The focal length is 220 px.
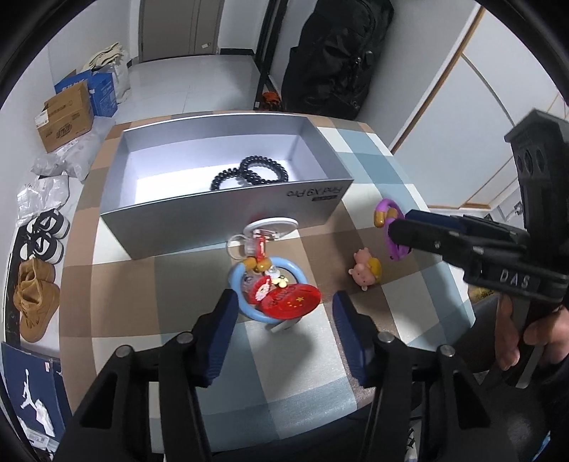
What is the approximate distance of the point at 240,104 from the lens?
3.444 ft

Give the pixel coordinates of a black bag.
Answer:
(338, 53)

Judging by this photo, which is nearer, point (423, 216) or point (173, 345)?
point (173, 345)

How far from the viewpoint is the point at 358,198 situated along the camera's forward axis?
240 millimetres

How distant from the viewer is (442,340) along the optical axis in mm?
171

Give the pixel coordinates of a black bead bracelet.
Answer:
[249,172]

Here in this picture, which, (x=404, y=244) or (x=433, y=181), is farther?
(x=433, y=181)

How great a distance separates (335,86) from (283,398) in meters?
0.561

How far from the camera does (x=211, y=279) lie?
158 millimetres

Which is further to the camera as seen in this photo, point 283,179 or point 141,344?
point 283,179

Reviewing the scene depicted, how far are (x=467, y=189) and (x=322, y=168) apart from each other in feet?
3.246

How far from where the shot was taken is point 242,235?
0.173 meters

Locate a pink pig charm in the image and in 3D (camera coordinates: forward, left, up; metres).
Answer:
[366, 270], at (0.170, -0.068, -0.023)

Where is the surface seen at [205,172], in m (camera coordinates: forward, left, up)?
(0.206, 0.080, 0.071)

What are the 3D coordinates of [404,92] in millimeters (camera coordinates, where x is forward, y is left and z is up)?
(340, -263, 326)

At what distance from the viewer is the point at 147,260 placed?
15.1 cm

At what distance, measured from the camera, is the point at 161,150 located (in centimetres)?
17.0

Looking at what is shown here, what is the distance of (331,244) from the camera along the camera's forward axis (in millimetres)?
200

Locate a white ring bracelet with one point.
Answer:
[274, 224]

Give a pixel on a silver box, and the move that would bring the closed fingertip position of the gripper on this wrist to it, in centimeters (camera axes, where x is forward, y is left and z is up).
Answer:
(213, 220), offset (1.5, 4.8, 5.0)

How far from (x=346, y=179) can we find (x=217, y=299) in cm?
13.1

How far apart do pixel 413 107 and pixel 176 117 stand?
444 mm

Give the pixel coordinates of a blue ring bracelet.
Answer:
(288, 263)
